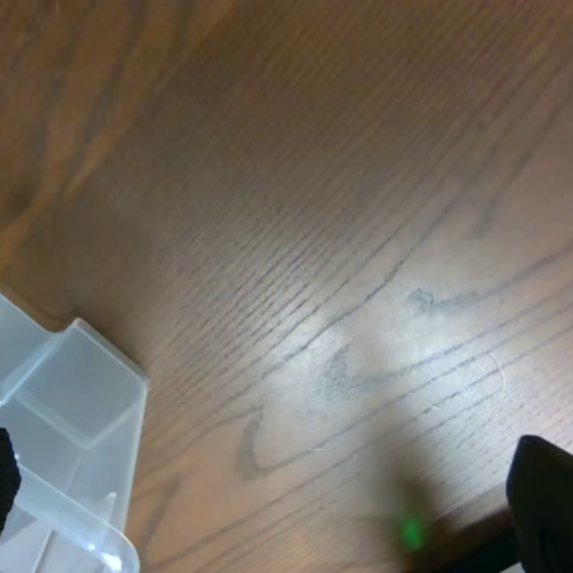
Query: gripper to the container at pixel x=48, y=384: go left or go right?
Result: left
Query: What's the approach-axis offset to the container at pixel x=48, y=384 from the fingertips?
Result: around 0.209 metres
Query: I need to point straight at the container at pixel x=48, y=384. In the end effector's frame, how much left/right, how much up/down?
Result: left: 0.137 metres and down: 0.130 metres
